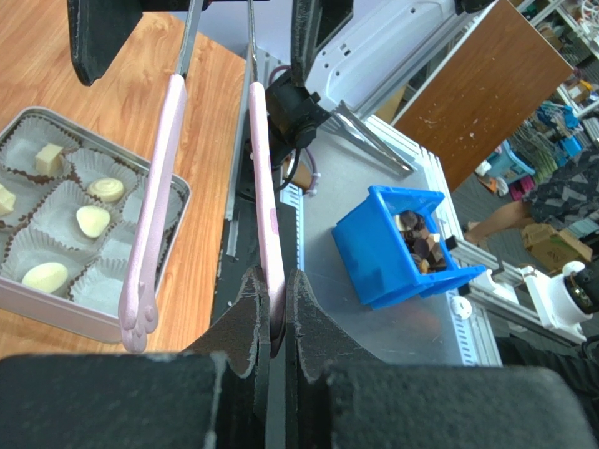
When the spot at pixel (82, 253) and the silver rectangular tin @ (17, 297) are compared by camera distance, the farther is the spot at pixel (82, 253).
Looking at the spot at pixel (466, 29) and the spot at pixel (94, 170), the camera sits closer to the spot at pixel (94, 170).
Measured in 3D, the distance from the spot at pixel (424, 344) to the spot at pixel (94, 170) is 53.9 centimeters.
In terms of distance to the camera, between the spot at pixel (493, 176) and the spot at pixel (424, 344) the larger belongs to the spot at pixel (493, 176).
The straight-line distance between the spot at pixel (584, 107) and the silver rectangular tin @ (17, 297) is 450.3 centimeters.
